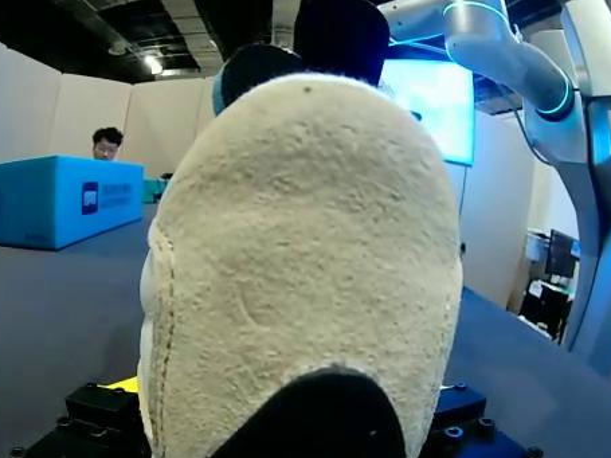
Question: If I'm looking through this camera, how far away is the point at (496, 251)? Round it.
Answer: 2.23 m

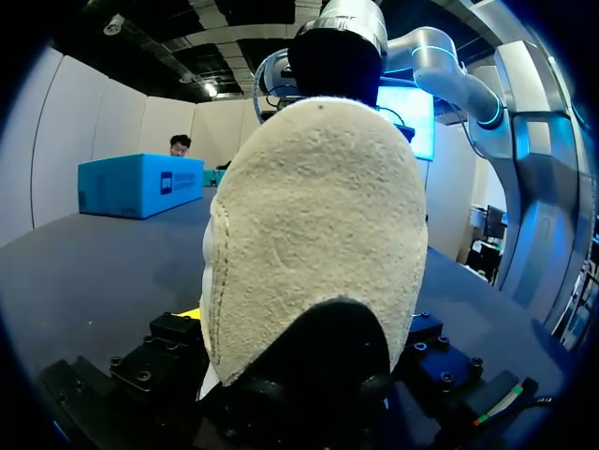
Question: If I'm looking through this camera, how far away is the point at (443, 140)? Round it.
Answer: 1.83 m

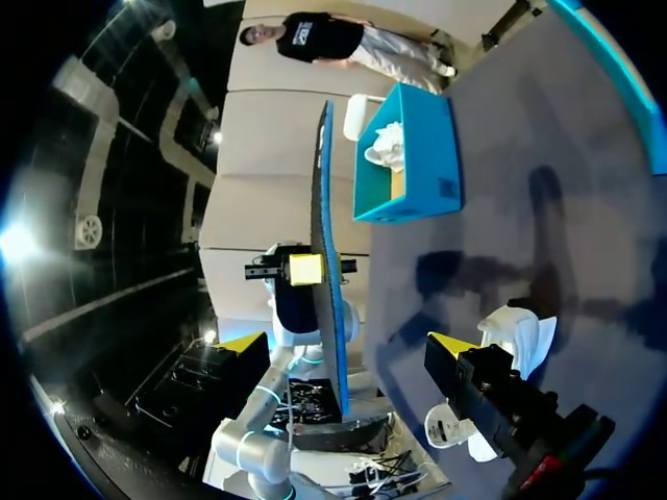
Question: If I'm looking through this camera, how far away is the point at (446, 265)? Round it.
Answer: 0.47 m

